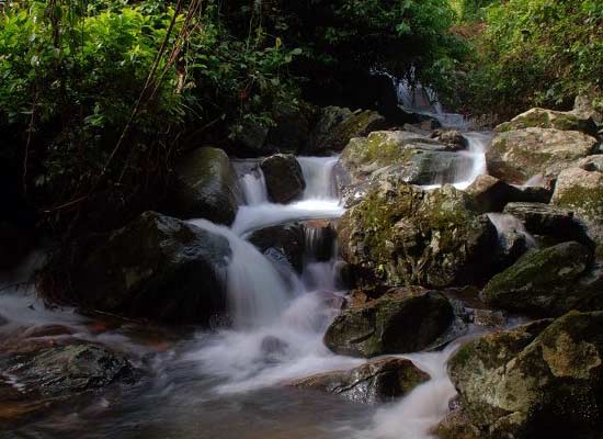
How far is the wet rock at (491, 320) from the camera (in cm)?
522.3
